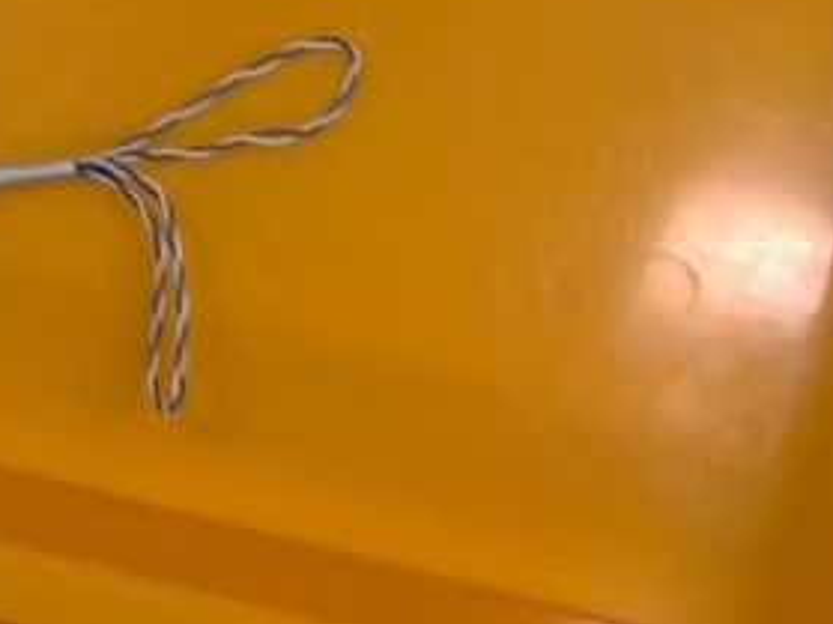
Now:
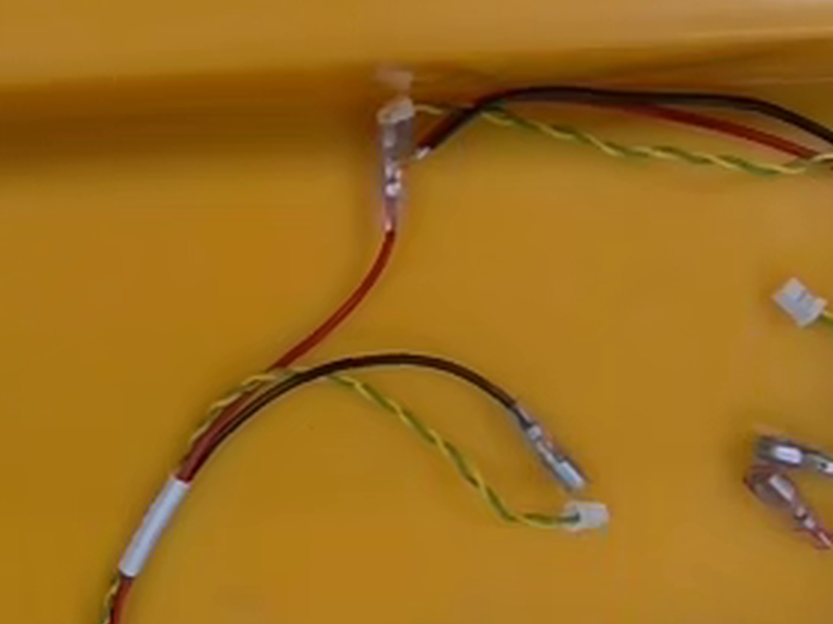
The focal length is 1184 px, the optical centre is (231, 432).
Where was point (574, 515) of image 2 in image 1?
out of view
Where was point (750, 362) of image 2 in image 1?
out of view
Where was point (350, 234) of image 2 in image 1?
out of view
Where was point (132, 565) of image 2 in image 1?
out of view
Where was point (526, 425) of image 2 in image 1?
out of view
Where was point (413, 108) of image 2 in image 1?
out of view
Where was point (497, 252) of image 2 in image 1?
out of view
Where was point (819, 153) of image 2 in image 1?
out of view
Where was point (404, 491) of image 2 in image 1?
out of view
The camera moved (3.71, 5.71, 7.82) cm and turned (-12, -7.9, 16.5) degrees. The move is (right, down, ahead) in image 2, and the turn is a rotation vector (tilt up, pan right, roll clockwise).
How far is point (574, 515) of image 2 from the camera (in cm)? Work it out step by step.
Match in image 1: out of view, so can't triangulate
Depth by eye ≈ 23.7 cm
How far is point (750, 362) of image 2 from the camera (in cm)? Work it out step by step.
Match in image 1: out of view, so can't triangulate
Depth by eye ≈ 23.1 cm
